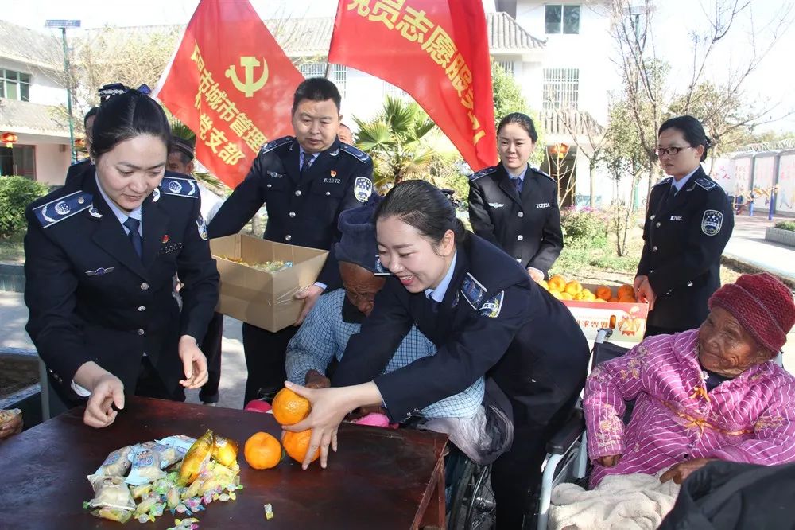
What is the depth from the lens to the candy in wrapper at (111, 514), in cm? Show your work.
Edge pixels: (93, 510), (131, 518)
Physical size parallel to the image plane ≈ 7.7 cm
Apparent size = √((131 − 93)² + (518 − 510)²) = 39 px
Focal length ≈ 650 px
Distance from the camera = focal length × physical size / apparent size = 650 × 7.7 / 39 = 128.3 cm
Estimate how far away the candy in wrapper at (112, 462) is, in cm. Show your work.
Edge pixels: (93, 479), (131, 446)
Physical size parallel to the image plane ≈ 11.1 cm
Apparent size = √((131 − 93)² + (479 − 446)²) = 50 px
Distance from the camera = focal length × physical size / apparent size = 650 × 11.1 / 50 = 144.3 cm
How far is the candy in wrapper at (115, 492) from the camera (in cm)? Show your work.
Edge pixels: (89, 501), (135, 501)
Physical size parallel to the image plane ≈ 9.2 cm
Apparent size = 135 − 89 = 46 px
Distance from the camera = focal length × physical size / apparent size = 650 × 9.2 / 46 = 130.0 cm
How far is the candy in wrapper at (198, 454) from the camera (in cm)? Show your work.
Edge pixels: (211, 430), (179, 484)
Physical size parallel to the image plane ≈ 13.7 cm
Apparent size = √((211 − 179)² + (484 − 430)²) = 63 px
Distance from the camera = focal length × physical size / apparent size = 650 × 13.7 / 63 = 141.3 cm
